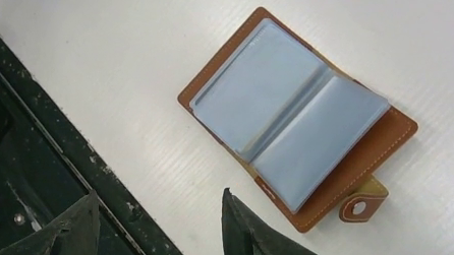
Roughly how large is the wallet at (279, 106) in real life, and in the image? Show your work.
True span ≈ 17.1 cm
Edges: (219, 52), (383, 199)
Span in pixels = sqrt((383 - 219)^2 + (199 - 52)^2) = 220 px
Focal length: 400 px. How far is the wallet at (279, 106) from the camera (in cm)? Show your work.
Depth = focal length * true span / span in pixels = 400 * 17.1 / 220 = 31.1 cm
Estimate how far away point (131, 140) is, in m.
0.371
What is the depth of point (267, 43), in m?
0.311
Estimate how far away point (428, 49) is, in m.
0.279
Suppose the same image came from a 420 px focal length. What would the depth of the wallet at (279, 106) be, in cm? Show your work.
Depth = focal length * true span / span in pixels = 420 * 17.1 / 220 = 32.6 cm
